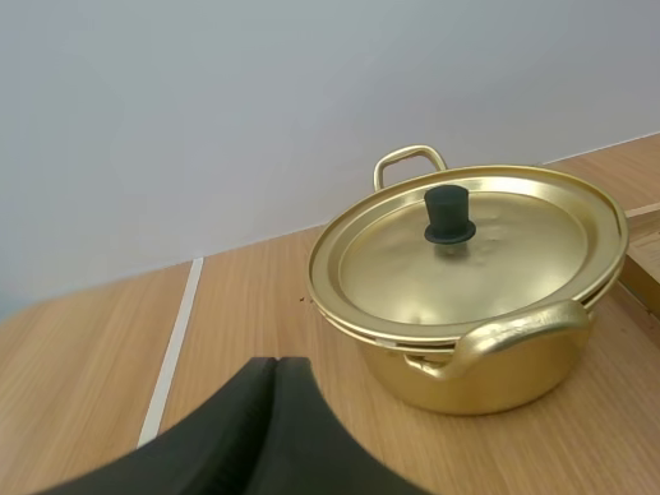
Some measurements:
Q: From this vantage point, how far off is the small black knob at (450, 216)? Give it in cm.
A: 25.8 centimeters
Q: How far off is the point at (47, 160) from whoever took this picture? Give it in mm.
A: 441 millimeters
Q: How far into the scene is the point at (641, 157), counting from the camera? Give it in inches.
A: 17.2 inches
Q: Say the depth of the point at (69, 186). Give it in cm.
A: 45.6 centimeters
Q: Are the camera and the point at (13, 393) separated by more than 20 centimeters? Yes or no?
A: yes
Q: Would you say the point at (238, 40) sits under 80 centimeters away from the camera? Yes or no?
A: yes
